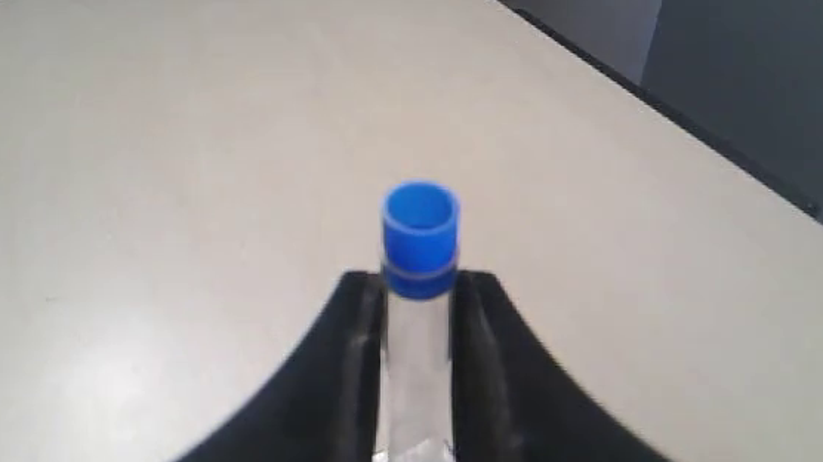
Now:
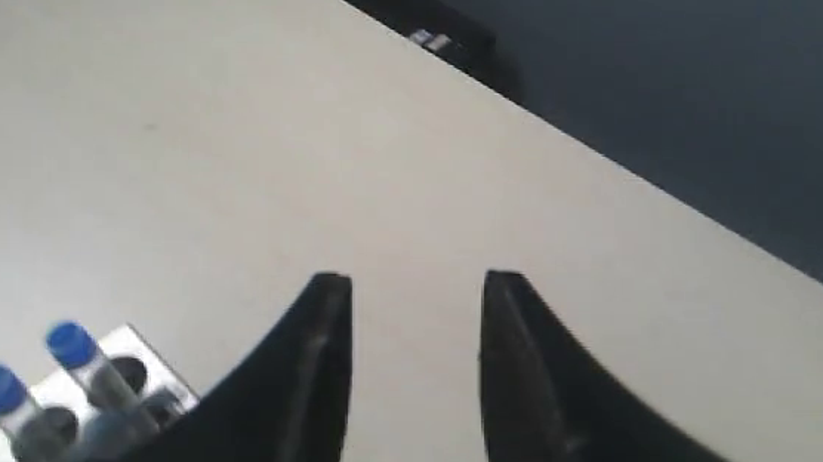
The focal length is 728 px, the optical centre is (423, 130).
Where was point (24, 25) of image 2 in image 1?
[345, 86]
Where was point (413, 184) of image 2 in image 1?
[760, 354]
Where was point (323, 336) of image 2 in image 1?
on the gripper
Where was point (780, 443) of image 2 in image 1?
out of view
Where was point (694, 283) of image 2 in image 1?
out of view
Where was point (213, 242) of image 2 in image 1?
hidden
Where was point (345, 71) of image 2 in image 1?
[671, 198]
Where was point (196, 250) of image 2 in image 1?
hidden
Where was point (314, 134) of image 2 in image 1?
[630, 258]
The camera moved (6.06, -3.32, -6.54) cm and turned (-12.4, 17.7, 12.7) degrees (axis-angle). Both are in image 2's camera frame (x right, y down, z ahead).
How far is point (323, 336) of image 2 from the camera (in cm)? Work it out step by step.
In image 1: it moves with the camera, so can't triangulate
Depth ≈ 9.2 cm
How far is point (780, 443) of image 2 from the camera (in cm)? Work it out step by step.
In image 1: out of view, so can't triangulate
Depth ≈ 35.6 cm
